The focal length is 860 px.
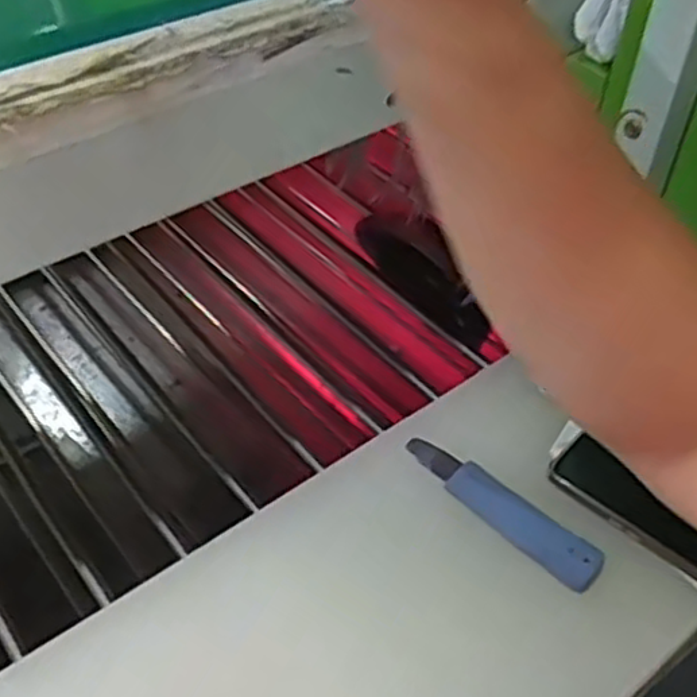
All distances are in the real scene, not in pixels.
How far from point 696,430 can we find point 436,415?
302 millimetres

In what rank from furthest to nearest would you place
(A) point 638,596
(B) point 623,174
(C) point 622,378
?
(A) point 638,596 → (C) point 622,378 → (B) point 623,174

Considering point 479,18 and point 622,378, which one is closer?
point 479,18

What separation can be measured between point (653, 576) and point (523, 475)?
0.10m

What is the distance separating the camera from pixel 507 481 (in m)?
0.62

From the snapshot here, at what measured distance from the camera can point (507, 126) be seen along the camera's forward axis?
0.874ft

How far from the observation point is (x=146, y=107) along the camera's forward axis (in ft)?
1.27

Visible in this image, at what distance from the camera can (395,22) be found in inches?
9.46

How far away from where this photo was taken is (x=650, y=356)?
33.6 centimetres

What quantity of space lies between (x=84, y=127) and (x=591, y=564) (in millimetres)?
404

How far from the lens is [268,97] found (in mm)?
423

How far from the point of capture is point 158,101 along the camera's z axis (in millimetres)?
391

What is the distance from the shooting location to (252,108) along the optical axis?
422 millimetres

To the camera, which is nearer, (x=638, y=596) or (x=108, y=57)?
(x=108, y=57)

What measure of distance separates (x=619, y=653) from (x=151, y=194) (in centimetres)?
40.5

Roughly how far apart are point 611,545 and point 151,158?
1.303 ft

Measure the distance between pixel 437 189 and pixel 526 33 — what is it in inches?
2.76

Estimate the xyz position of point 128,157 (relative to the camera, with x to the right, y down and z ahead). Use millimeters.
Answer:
(-105, -91, 404)

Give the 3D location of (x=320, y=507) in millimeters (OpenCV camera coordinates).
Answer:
(-20, 111, 605)

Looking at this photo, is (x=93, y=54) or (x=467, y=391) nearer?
(x=93, y=54)

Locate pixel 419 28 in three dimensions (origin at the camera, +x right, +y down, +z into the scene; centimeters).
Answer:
(2.0, -9.0, 23.9)

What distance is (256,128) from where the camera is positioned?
43.6 cm

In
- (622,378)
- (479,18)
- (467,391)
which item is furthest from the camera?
(467,391)
